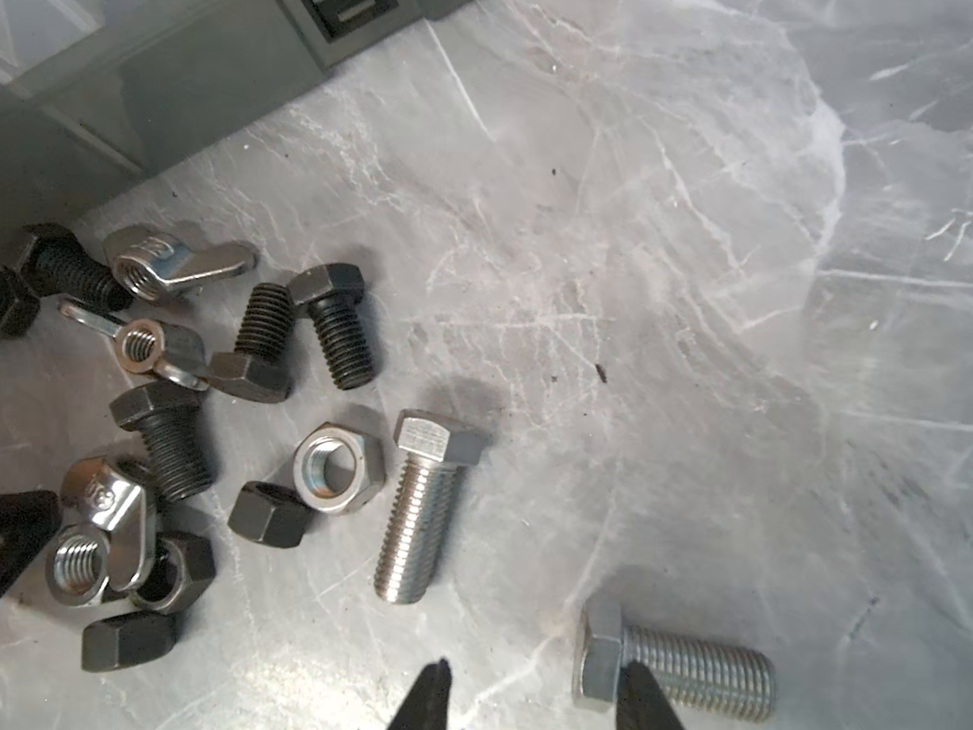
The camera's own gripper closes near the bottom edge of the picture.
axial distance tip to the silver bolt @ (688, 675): 2.5 centimeters
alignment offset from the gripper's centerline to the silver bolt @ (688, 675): Right by 3.9 centimeters, down by 3.1 centimeters
